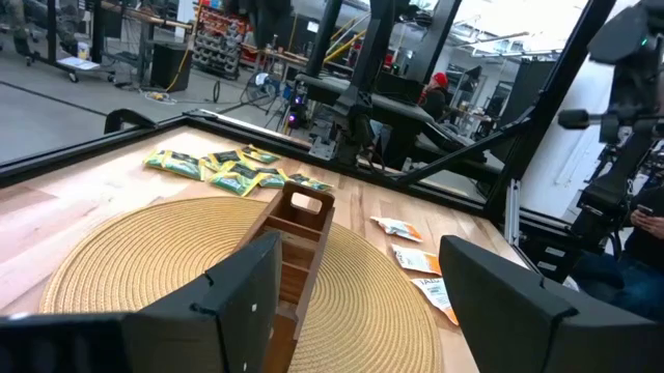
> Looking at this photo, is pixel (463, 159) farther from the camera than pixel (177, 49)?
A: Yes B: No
B
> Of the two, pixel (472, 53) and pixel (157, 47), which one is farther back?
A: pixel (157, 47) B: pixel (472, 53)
B
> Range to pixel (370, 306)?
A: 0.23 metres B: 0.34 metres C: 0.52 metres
B
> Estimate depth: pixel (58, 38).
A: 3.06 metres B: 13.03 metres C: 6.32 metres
A
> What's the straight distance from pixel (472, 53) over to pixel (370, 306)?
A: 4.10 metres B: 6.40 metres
A
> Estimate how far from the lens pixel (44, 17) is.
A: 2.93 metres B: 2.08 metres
A
